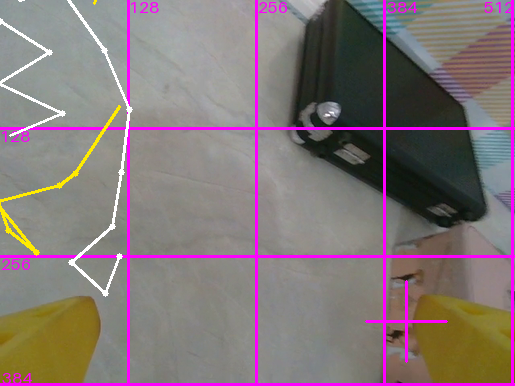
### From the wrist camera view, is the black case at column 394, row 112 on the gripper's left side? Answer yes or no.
No.

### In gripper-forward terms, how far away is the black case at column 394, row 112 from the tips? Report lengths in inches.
11.6 inches.

